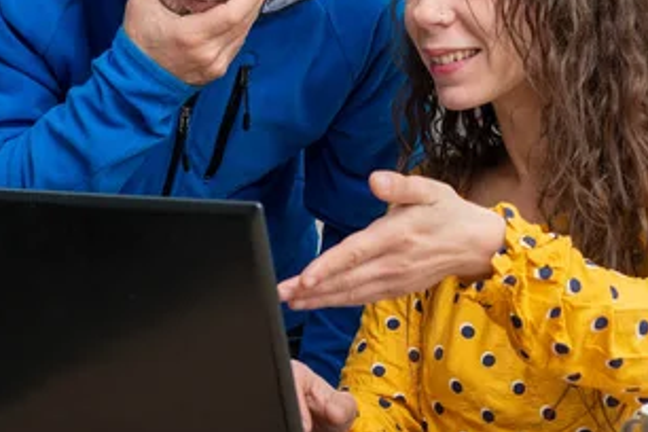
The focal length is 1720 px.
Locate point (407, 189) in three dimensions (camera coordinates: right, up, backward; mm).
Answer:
(52, 17, -1077)

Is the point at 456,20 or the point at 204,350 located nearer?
the point at 204,350

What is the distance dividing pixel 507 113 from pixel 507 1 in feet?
0.43

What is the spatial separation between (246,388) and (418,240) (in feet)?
0.60

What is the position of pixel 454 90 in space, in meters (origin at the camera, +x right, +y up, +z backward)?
(0.11, 0.10, -1.39)

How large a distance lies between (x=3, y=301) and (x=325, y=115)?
0.75 meters

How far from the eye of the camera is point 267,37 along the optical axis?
5.55 feet

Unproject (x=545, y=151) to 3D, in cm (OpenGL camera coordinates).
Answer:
(19, 6, -149)

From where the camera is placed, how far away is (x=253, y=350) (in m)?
0.93

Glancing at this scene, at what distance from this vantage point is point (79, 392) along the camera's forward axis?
3.38 ft

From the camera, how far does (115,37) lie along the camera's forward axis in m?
1.56

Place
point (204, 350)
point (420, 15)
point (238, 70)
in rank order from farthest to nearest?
point (238, 70), point (420, 15), point (204, 350)

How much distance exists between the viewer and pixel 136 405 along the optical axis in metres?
1.01

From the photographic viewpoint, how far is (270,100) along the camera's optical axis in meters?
1.71

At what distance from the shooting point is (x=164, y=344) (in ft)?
3.19

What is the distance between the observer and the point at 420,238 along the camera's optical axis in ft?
3.54

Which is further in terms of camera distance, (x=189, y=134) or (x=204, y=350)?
(x=189, y=134)

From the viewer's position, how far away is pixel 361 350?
4.93 feet

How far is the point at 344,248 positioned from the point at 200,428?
147 millimetres

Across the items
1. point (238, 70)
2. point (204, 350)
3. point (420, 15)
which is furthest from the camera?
point (238, 70)

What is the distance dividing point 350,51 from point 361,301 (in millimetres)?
679

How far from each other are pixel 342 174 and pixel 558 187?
43cm

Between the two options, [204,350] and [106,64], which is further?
[106,64]
